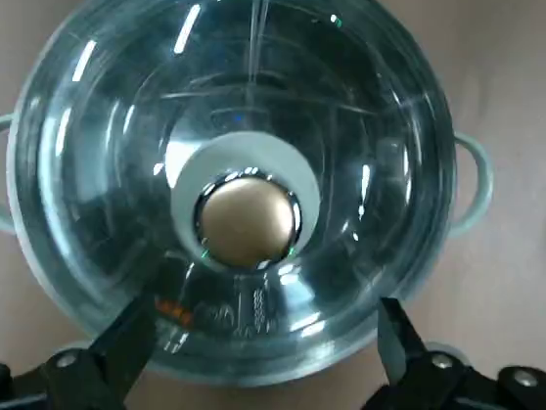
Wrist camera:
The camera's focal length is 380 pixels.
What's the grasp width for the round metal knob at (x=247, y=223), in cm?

Approximately 3.6cm

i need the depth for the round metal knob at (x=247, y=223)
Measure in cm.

Approximately 14.7cm

